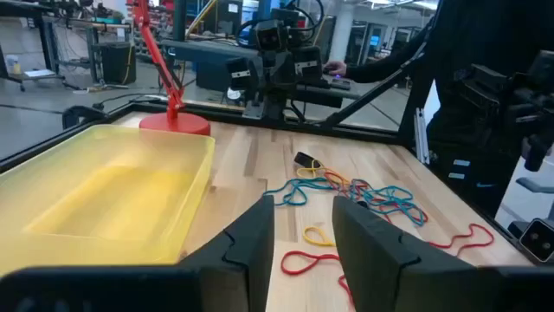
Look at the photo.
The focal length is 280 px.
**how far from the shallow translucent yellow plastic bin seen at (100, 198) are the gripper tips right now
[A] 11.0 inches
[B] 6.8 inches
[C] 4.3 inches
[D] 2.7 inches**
[A]

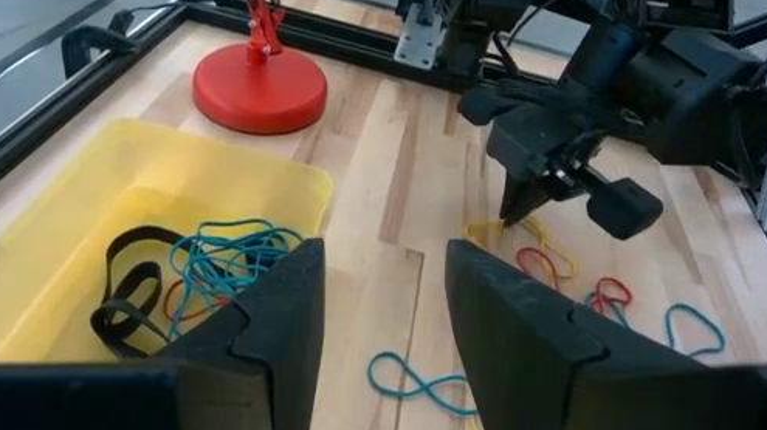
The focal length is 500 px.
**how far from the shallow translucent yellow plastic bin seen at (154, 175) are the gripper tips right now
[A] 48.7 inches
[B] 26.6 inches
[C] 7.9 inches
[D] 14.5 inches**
[D]

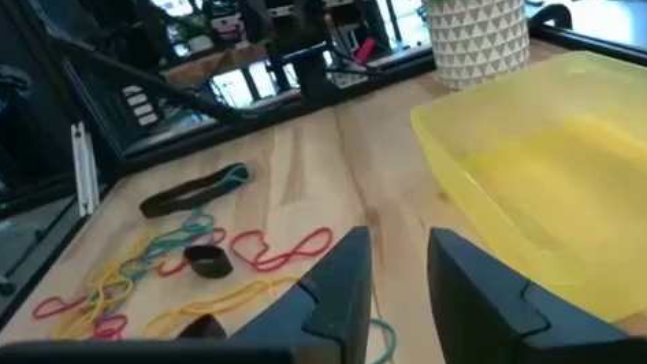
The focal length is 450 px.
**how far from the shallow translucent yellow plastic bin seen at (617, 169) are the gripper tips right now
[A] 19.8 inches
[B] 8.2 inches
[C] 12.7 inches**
[C]

